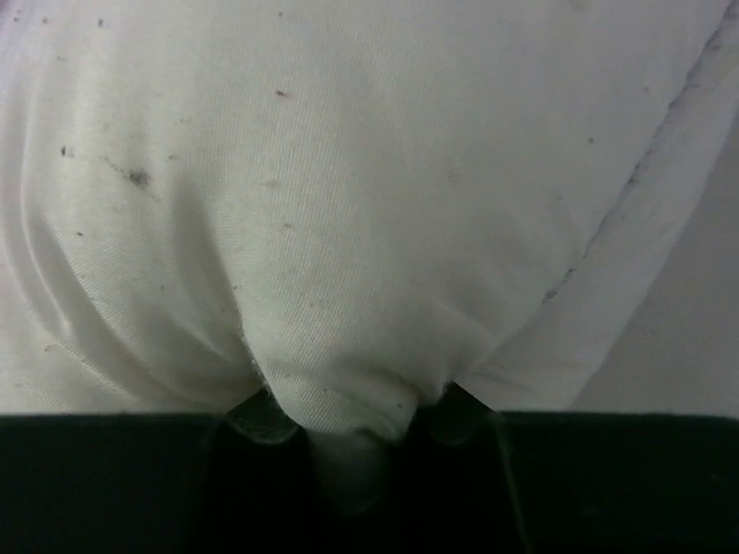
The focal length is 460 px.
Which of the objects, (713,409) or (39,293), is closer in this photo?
(39,293)

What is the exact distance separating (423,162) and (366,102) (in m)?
0.013

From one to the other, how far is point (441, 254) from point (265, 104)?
37 millimetres

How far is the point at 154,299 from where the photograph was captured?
0.083 meters

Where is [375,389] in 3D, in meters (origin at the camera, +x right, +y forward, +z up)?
(0.001, 0.077, -0.019)

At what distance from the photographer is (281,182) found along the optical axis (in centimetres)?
7.1

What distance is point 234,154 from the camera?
0.072 metres

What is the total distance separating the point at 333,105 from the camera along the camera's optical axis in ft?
0.227

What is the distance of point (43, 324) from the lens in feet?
0.297

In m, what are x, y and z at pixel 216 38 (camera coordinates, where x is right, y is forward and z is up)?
(-0.024, 0.071, 0.037)

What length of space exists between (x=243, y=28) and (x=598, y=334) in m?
0.141

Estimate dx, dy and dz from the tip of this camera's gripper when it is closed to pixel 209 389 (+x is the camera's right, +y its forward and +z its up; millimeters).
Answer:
(-31, -53, -6)

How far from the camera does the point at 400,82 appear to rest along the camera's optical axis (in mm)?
70

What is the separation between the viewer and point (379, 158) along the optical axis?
2.78 inches

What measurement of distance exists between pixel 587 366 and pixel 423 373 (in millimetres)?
102

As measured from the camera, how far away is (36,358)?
0.094 m

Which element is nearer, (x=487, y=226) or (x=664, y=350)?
(x=487, y=226)

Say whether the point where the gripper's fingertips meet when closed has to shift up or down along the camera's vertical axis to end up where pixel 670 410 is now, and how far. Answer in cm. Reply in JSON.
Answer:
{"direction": "down", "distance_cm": 2.6}

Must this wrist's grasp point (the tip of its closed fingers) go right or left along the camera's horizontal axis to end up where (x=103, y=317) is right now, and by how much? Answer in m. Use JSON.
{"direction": "left", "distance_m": 0.047}

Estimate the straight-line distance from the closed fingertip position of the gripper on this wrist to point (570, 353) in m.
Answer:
0.072

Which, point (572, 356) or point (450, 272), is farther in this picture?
point (572, 356)

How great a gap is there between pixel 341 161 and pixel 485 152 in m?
0.024

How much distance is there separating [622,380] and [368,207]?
0.133 meters

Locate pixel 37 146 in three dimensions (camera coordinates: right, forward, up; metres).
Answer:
(-0.064, 0.088, 0.025)

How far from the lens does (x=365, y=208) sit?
71 millimetres
